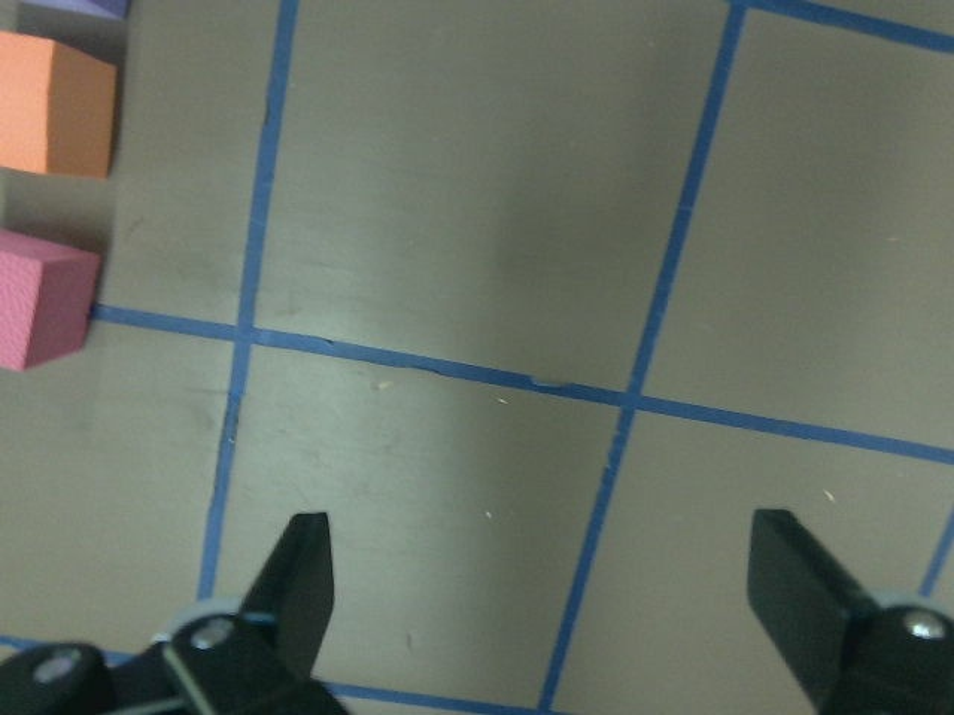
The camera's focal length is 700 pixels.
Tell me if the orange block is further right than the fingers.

No

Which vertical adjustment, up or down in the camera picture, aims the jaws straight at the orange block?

Up

